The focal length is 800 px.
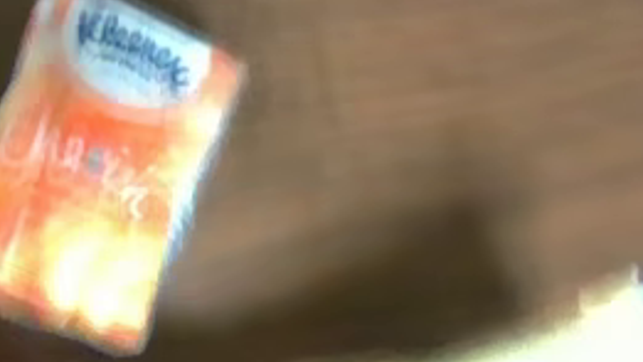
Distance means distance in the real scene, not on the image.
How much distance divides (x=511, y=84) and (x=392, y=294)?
0.252ft

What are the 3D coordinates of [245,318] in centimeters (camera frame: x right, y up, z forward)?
(-2.1, -3.7, 21.7)

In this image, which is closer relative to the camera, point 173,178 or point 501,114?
point 173,178

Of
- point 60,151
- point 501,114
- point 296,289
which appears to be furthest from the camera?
point 501,114

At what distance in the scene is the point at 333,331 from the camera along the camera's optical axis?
0.228 m

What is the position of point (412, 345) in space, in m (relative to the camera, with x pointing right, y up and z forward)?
(0.025, -0.047, 0.238)

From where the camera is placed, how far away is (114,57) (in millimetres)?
179

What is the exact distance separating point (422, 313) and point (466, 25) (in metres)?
0.089

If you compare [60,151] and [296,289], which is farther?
[296,289]

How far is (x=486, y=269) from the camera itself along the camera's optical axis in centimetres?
25.1

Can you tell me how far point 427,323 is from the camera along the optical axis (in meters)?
0.241

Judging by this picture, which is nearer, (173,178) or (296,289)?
(173,178)

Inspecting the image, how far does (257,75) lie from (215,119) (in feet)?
0.122

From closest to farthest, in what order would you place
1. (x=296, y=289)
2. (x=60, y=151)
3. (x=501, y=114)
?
(x=60, y=151) < (x=296, y=289) < (x=501, y=114)

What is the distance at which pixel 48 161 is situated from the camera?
170 mm

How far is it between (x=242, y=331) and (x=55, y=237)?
66mm

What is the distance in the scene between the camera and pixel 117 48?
17.9 cm

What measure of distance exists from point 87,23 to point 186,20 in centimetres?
4.4

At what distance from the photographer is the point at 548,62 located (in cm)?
26.6

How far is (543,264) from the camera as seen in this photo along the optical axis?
0.851ft

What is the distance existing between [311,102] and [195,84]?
0.050 m

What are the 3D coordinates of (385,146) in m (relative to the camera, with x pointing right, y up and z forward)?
(0.018, 0.010, 0.239)

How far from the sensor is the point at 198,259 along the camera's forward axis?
8.39 inches
